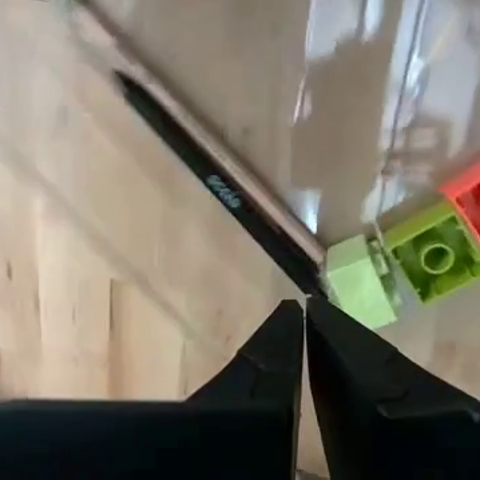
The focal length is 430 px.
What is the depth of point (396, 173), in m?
0.196
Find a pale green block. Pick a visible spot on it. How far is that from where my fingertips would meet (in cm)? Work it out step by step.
Where the fingertips would meet: pixel (306, 318), depth ≈ 11.0 cm
Pale green block: pixel (360, 278), depth ≈ 17.9 cm
Forward = object depth − fingertip depth = 17.9 − 11.0 = 6.9 cm
Right of the fingertips ≈ 2.9 cm
Down from the fingertips ≈ -0.4 cm
Total distance = √(forward² + right² + down²) = √(6.9² + 2.9² + (-0.4)²) = 7.5 cm
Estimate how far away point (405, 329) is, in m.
0.220
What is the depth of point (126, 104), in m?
0.203
